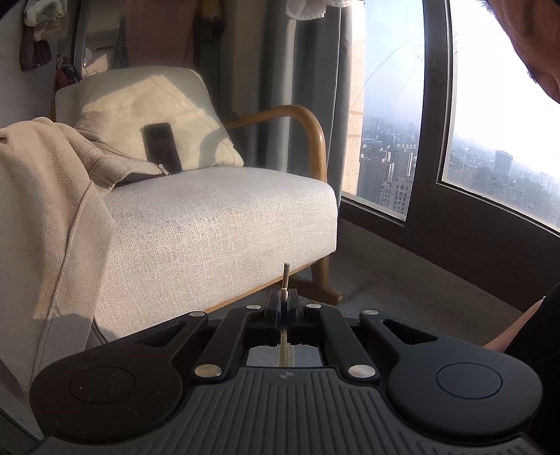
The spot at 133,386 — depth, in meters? 0.046 m
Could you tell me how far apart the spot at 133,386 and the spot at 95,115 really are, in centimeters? 68.9 cm
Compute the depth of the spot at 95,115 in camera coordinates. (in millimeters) 472 mm
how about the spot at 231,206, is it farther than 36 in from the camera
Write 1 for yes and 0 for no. 0
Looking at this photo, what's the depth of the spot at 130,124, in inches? 21.2 in
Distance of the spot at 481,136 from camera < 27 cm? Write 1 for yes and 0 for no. 0
